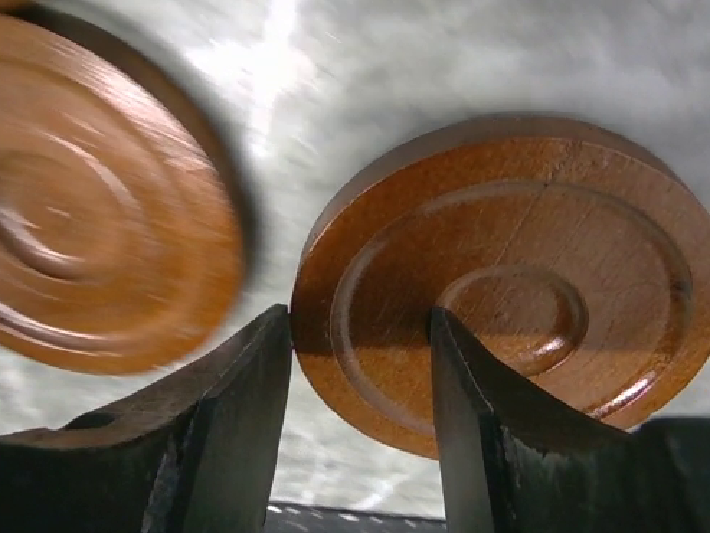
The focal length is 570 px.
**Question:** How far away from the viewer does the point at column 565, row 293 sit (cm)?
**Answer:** 13.9cm

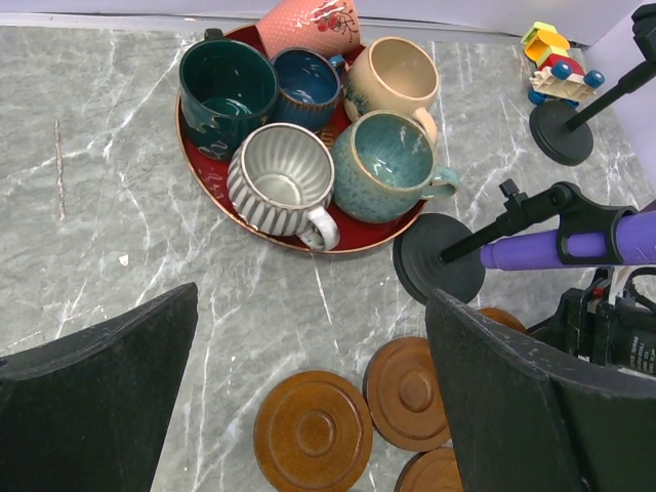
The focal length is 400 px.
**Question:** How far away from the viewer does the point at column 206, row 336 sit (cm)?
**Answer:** 36.7cm

